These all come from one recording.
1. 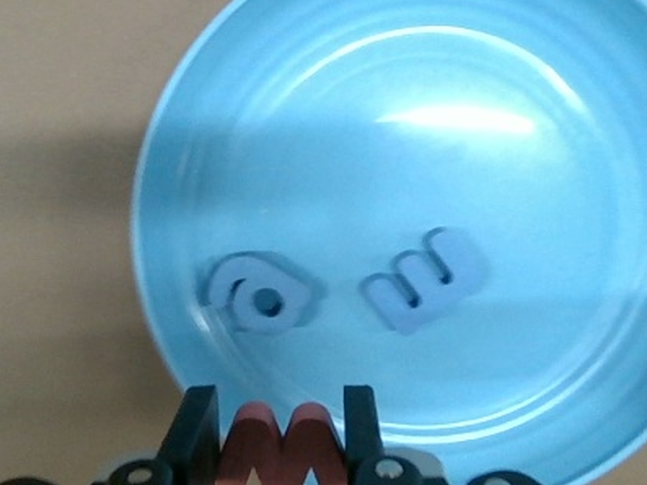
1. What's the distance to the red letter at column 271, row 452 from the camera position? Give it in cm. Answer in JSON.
{"answer_cm": 14.8}
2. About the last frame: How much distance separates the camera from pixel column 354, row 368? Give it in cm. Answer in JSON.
{"answer_cm": 23.2}
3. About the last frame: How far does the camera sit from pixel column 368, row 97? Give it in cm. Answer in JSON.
{"answer_cm": 21.5}
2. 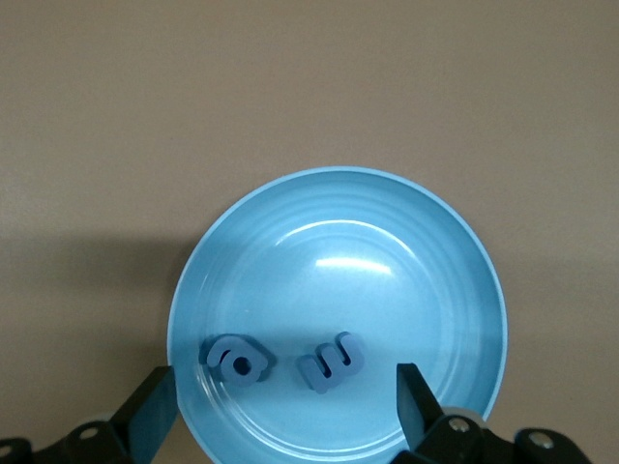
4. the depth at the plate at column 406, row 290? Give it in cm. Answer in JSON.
{"answer_cm": 23.7}
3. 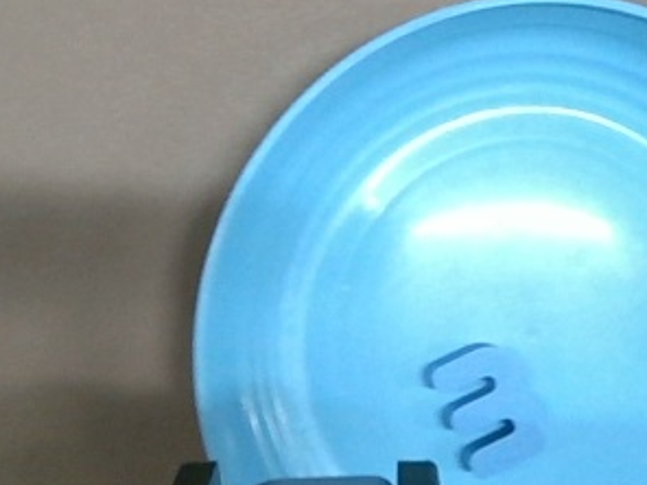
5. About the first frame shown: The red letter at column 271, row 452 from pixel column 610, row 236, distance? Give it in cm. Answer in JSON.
{"answer_cm": 14.1}
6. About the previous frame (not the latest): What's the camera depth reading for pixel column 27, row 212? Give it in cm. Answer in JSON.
{"answer_cm": 21.9}
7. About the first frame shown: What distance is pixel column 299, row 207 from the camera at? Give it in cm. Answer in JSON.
{"answer_cm": 22.3}
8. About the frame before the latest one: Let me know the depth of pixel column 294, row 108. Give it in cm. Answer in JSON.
{"answer_cm": 23.9}
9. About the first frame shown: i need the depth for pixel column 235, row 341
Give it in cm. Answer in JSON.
{"answer_cm": 22.8}
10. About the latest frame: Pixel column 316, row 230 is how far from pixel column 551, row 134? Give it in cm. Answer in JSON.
{"answer_cm": 7.6}
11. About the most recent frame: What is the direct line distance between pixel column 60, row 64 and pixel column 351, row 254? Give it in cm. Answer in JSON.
{"answer_cm": 10.1}
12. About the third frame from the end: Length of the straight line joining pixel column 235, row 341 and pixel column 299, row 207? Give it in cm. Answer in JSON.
{"answer_cm": 5.3}
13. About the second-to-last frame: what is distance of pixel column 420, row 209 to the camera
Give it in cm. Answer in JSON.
{"answer_cm": 22.8}
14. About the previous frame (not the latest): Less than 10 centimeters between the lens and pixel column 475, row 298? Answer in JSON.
{"answer": false}
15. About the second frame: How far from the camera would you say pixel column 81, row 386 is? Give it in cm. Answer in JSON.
{"answer_cm": 21.9}
